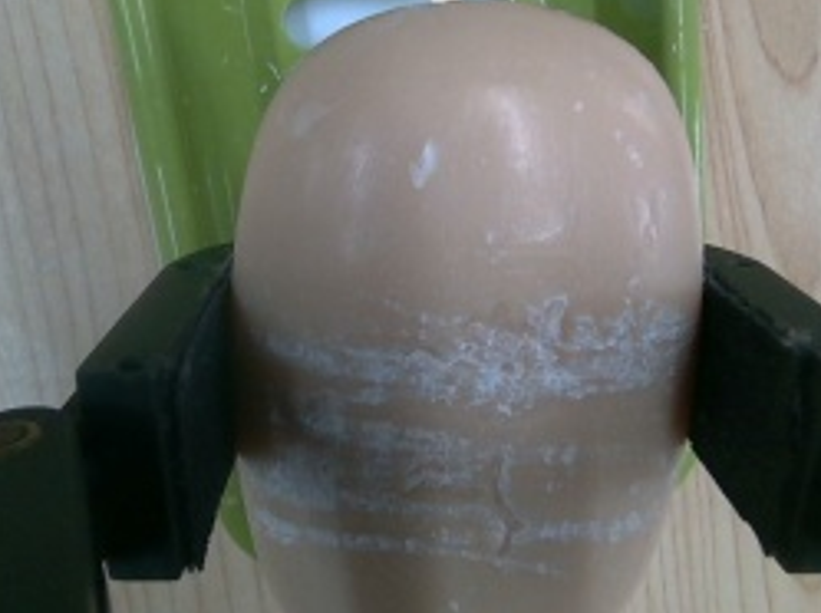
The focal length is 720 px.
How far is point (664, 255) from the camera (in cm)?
6.8
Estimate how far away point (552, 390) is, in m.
0.07
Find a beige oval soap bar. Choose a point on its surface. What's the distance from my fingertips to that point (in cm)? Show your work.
Where the fingertips would meet: pixel (474, 314), depth ≈ 11.2 cm
Beige oval soap bar: pixel (469, 238), depth ≈ 6.2 cm
Forward = object depth − fingertip depth = 6.2 − 11.2 = -5.0 cm
Right of the fingertips ≈ -0.4 cm
Down from the fingertips ≈ -0.9 cm
Straight-line distance = √(forward² + right² + down²) = √((-5.0)² + (-0.4)² + (-0.9)²) = 5.1 cm
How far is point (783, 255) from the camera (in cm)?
16.7
